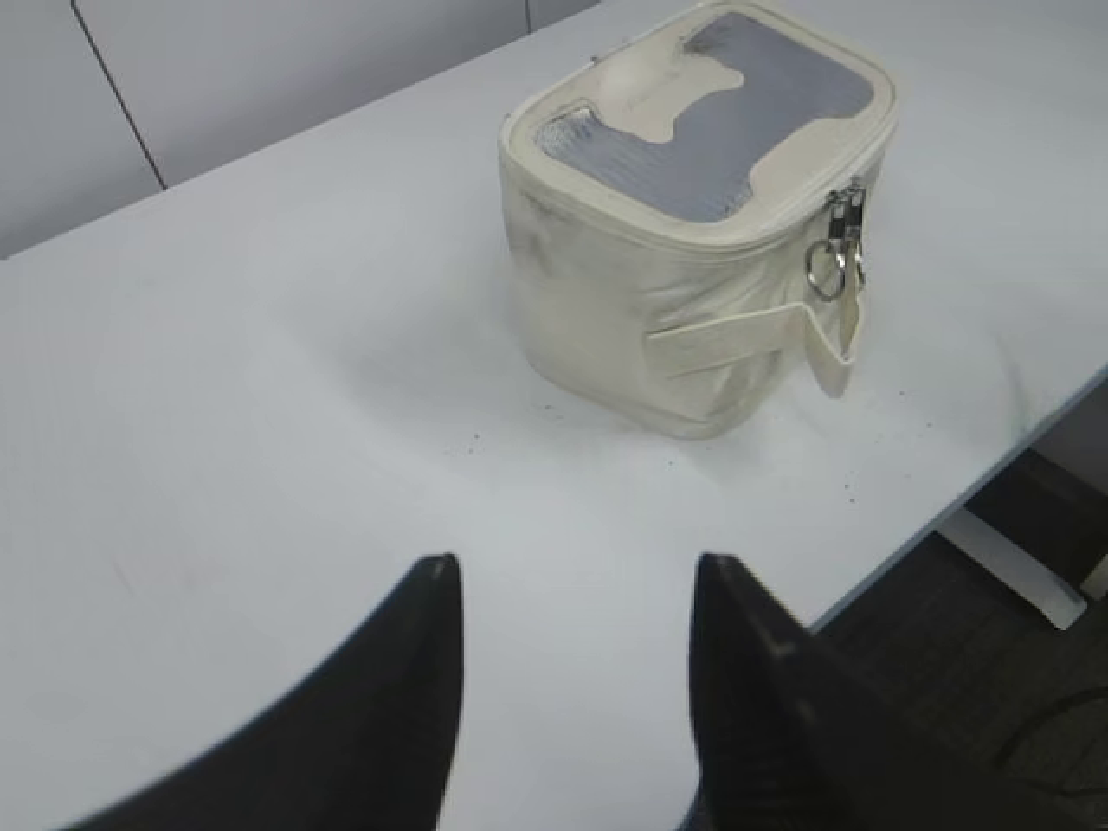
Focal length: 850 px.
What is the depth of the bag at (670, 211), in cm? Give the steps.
Physical span: about 17.9 cm
Edge pixels: (502, 182), (863, 245)
Apparent span = sqrt((863 - 502)^2 + (245 - 182)^2) = 366 px
Distance = focal length * physical span / apparent span = 850 * 17.9 / 366 = 41.6 cm
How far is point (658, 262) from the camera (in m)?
0.37
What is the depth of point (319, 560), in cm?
43.0
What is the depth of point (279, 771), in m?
0.07
